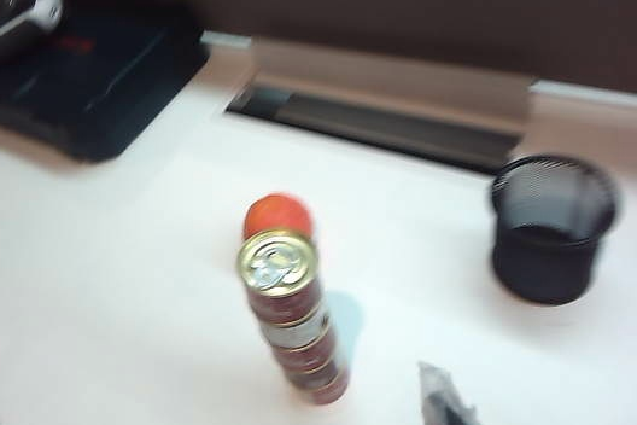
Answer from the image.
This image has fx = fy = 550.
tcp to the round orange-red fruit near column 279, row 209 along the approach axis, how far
Approximately 38.2 centimeters.
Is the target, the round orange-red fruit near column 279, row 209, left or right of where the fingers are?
From what I can see, right.
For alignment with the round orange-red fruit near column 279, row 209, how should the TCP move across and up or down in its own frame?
It's 2.2 centimeters to the right and 21.4 centimeters down in the gripper's frame.
